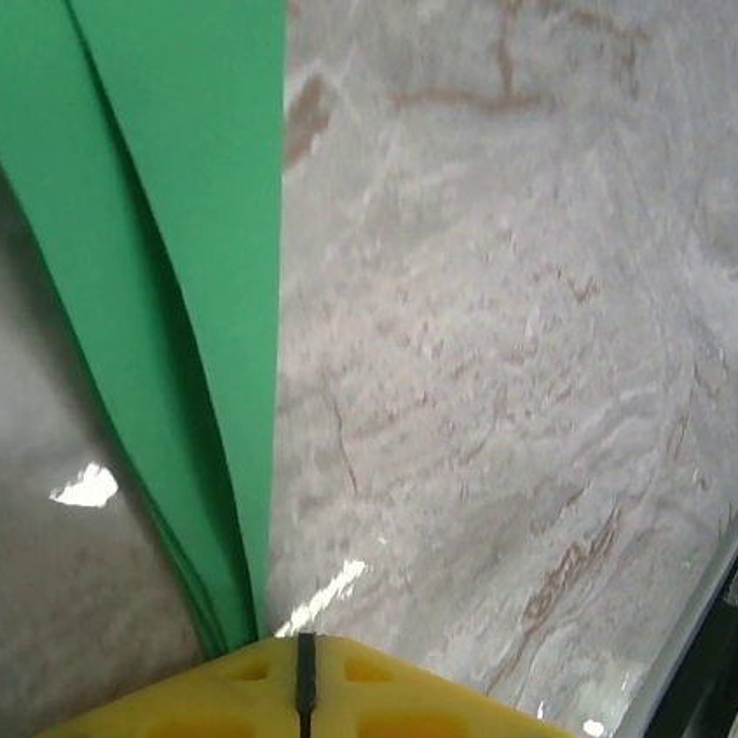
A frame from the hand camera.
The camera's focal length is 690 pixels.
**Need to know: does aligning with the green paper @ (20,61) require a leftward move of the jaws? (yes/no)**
yes

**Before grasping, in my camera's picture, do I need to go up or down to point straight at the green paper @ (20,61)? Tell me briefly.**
I'd say up.

